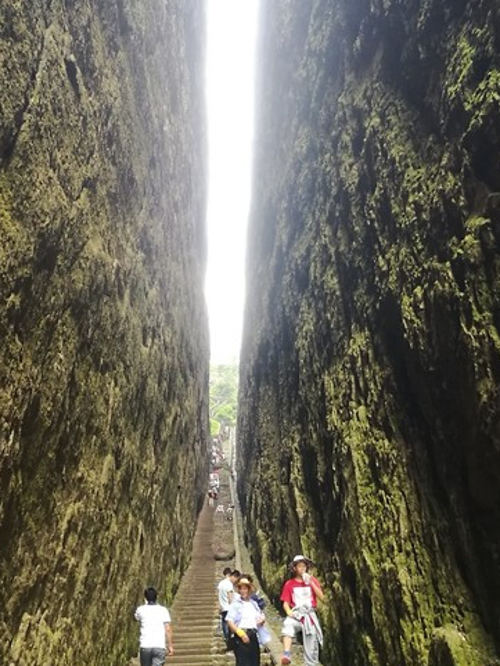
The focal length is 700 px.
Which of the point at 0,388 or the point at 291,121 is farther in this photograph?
the point at 291,121

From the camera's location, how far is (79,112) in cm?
868

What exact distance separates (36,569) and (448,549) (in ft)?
14.0

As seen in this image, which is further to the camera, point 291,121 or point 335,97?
point 291,121

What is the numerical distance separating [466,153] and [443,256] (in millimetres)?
1160

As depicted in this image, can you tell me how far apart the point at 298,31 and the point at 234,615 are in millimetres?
15969

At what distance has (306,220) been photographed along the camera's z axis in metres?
16.5

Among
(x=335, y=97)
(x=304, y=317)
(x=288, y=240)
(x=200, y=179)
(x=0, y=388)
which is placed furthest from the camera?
(x=200, y=179)

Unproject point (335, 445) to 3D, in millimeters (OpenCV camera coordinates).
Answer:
(1396, 1799, 12151)

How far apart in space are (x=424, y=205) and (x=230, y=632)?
596cm

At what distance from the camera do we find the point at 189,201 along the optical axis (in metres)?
26.1

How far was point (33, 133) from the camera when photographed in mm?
6805

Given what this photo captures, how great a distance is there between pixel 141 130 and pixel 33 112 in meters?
7.92

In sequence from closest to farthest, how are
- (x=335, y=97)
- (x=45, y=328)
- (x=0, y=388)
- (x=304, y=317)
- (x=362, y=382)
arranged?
(x=0, y=388) → (x=45, y=328) → (x=362, y=382) → (x=335, y=97) → (x=304, y=317)

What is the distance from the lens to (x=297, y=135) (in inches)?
745

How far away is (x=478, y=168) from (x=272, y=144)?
1923cm

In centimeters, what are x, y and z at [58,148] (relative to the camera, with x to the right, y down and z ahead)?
(-220, -212, 768)

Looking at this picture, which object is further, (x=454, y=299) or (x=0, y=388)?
(x=454, y=299)

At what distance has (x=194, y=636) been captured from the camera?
13860mm

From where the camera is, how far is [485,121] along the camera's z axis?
709 centimetres

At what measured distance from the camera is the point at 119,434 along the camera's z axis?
10917 millimetres

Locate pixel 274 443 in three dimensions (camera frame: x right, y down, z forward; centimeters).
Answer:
(68, 313, 2122)

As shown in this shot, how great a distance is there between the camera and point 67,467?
7.95 metres
